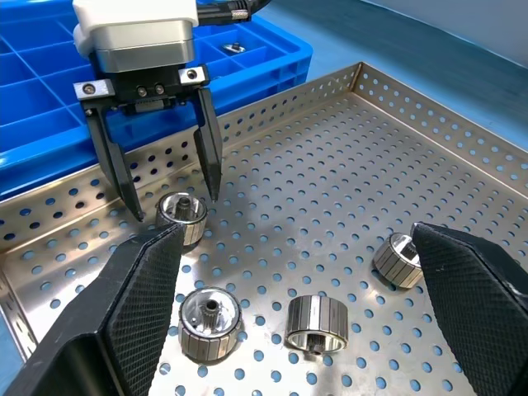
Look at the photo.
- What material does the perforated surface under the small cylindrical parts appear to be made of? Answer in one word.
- Metal
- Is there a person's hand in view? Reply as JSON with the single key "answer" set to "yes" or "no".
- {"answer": "no"}
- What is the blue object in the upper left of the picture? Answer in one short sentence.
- It is a blue plastic bin divided into compartments.
